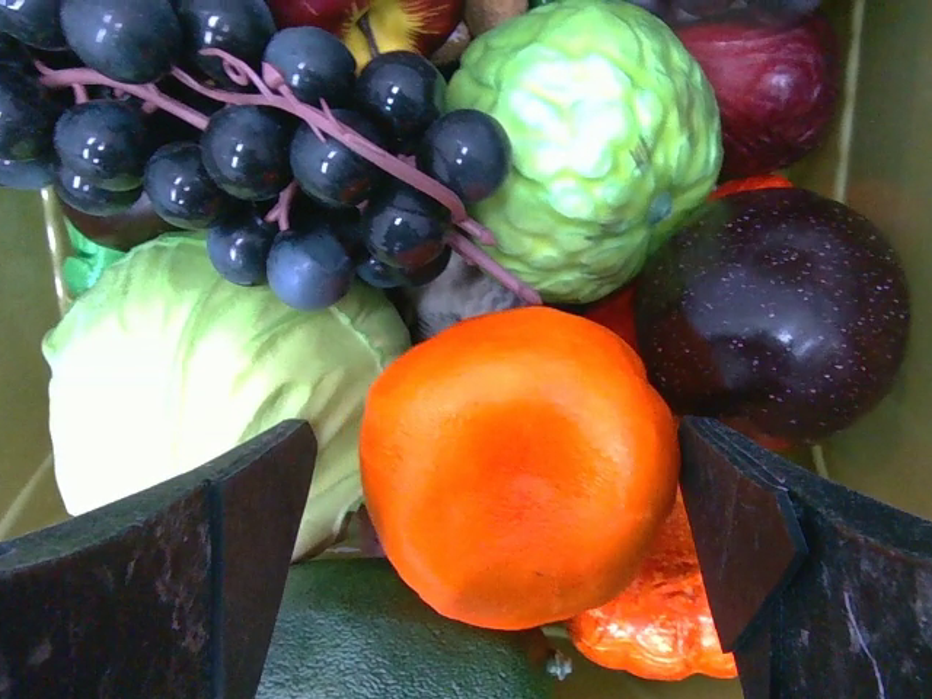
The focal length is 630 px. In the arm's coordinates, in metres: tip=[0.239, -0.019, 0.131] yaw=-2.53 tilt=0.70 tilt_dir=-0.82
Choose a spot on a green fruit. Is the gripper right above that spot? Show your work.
Green fruit: pixel (581, 72)
Spot straight below the gripper: (495, 431)
Gap right in the picture ≈ 0.019 m
Gap up in the picture ≈ 0.079 m
Picture right, in the arm's axes = (cos(yaw), sin(yaw)) = (cos(-2.53), sin(-2.53)) = (-0.819, -0.574)
Picture up, in the arm's axes = (-sin(yaw), cos(yaw)) = (0.574, -0.819)
Move = gap right × picture right + gap up × picture up = 0.019 × (-0.819, -0.574) + 0.079 × (0.574, -0.819) = (0.030, -0.076) m
Goal = tip + move = (0.239, -0.019) + (0.030, -0.076) = (0.269, -0.095) m
Length of the move = √(0.030² + (-0.076)²) = 0.082 m
Lined up (within 0.02 m)? 0.082 ≥ 0.02, so no
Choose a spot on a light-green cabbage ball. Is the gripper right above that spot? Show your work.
Light-green cabbage ball: pixel (187, 360)
Spot straight below the gripper: (495, 431)
Gap right in the picture ≈ -0.069 m
Gap up in the picture ≈ 0.018 m
Picture right, in the arm's axes = (cos(yaw), sin(yaw)) = (cos(-2.53), sin(-2.53)) = (-0.819, -0.574)
Picture up, in the arm's axes = (-sin(yaw), cos(yaw)) = (0.574, -0.819)
Move = gap right × picture right + gap up × picture up = -0.069 × (-0.819, -0.574) + 0.018 × (0.574, -0.819) = (0.067, 0.025) m
Goal = tip + move = (0.239, -0.019) + (0.067, 0.025) = (0.306, 0.006) m
Length of the move = √(0.067² + 0.025²) = 0.072 m
Lined up (within 0.02 m)? 0.072 ≥ 0.02, so no
